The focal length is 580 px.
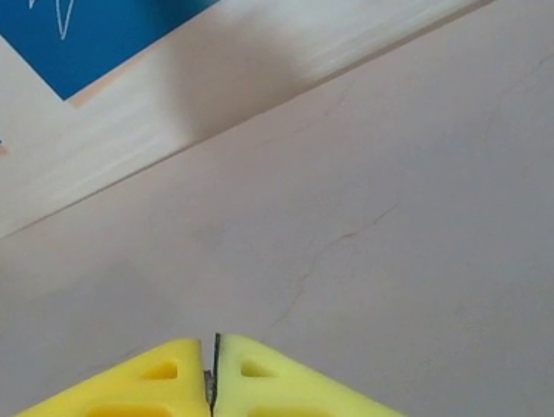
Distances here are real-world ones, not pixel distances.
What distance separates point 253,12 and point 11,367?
433mm

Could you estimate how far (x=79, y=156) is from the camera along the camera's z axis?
0.723 m

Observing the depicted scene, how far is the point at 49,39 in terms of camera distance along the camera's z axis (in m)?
0.611

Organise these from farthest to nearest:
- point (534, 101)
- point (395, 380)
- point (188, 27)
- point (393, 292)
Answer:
point (188, 27), point (534, 101), point (393, 292), point (395, 380)

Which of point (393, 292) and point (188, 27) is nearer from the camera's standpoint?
point (393, 292)

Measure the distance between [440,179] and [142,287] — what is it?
27.9cm

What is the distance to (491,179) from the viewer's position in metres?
0.386

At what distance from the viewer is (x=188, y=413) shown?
0.231 ft

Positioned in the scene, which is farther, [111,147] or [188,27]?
[111,147]

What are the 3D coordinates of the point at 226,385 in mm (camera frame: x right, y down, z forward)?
(-7, 23, 78)

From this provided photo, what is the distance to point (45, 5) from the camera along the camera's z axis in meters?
0.583

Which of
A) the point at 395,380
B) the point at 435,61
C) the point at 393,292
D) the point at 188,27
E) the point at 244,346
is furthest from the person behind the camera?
the point at 188,27

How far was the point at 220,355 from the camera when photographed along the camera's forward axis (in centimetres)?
8.6

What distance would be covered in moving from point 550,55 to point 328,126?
185mm

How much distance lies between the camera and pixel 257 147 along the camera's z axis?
0.588 metres

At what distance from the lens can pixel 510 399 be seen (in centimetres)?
28.7

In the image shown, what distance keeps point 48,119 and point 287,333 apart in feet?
1.497

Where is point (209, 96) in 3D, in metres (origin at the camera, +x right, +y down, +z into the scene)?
(-0.077, -0.126, 0.643)

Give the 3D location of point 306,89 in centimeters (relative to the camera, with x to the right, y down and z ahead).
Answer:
(3.1, -12.8, 62.2)

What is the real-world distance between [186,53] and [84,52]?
118 mm

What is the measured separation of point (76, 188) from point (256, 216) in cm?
36.3

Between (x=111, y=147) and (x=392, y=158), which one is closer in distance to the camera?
(x=392, y=158)

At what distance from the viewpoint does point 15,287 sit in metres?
0.699
